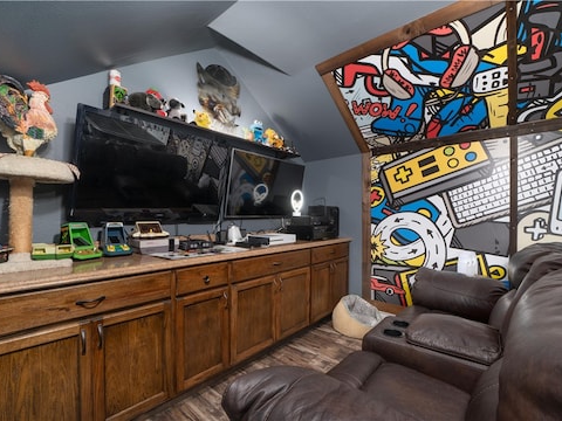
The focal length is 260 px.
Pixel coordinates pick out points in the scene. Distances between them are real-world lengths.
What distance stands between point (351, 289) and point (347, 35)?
8.53 feet

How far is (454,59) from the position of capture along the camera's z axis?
187 centimetres

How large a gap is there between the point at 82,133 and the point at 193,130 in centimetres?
86

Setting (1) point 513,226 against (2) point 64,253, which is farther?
(1) point 513,226

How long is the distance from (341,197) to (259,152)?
1.13 metres

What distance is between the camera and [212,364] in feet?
5.85

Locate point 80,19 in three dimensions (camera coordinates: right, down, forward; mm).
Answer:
(-984, -950, 1391)

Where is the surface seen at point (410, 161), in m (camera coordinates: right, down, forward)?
(1.37, -0.51, 2.64)

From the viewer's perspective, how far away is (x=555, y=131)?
6.12ft

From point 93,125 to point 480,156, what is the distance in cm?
297

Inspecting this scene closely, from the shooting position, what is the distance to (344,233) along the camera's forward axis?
3.20m

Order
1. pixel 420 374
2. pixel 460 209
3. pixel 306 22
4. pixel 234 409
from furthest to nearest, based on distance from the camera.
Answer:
1. pixel 460 209
2. pixel 306 22
3. pixel 420 374
4. pixel 234 409

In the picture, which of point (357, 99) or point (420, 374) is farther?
point (357, 99)

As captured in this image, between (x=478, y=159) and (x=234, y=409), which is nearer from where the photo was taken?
(x=234, y=409)

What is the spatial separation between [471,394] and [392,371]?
1.00 ft

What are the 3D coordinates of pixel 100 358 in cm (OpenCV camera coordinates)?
(-87, 72, 135)

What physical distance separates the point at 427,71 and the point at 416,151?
80cm

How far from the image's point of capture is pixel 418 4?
1696mm

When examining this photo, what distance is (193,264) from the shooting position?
5.46 ft

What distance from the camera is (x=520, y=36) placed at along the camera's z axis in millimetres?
1607

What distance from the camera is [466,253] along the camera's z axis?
2322 mm

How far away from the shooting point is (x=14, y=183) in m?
1.46

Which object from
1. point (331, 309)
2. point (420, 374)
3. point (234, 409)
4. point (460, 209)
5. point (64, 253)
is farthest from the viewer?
point (331, 309)
